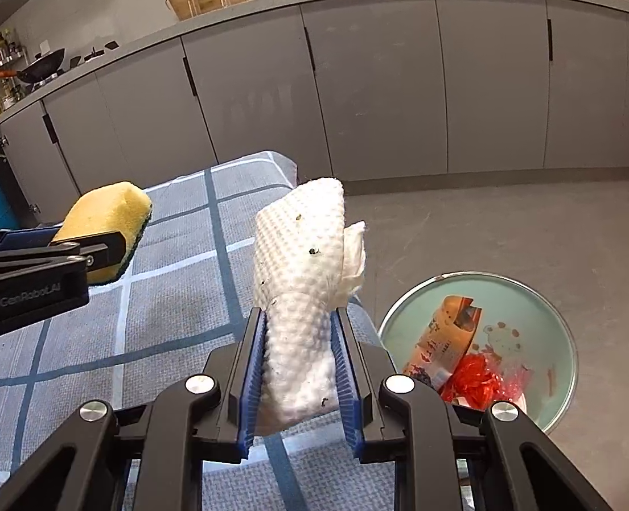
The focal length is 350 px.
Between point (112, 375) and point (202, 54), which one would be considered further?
point (202, 54)

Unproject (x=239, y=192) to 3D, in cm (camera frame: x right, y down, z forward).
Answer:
(-9.3, -7.7, 42.3)

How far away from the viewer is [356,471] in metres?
0.155

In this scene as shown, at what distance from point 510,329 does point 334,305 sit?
1.200 ft

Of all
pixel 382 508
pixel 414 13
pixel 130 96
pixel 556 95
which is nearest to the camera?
pixel 382 508

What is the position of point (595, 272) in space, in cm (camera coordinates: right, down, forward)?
(82.3, 6.7, 78.4)

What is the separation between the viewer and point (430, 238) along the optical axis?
3.469ft

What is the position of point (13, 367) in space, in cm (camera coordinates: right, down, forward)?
(-29.0, 11.8, 23.6)

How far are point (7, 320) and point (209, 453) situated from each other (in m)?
0.079

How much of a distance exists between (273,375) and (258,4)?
112.4 cm

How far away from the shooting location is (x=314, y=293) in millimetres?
119

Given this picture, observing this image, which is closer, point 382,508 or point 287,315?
point 287,315

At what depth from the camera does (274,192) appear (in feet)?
1.344

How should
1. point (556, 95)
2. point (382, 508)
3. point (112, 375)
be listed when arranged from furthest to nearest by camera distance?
point (556, 95) > point (112, 375) > point (382, 508)

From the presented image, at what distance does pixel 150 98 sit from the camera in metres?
1.111

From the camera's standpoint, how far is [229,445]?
65mm

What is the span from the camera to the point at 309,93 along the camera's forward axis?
1.060 metres

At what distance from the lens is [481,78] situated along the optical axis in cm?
94.4

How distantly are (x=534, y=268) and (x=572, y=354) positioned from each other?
2.301 ft

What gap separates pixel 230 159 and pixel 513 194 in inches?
41.96

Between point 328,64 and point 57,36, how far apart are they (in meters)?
1.794

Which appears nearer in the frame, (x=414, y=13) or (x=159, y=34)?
(x=414, y=13)

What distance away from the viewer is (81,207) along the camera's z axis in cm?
18.6
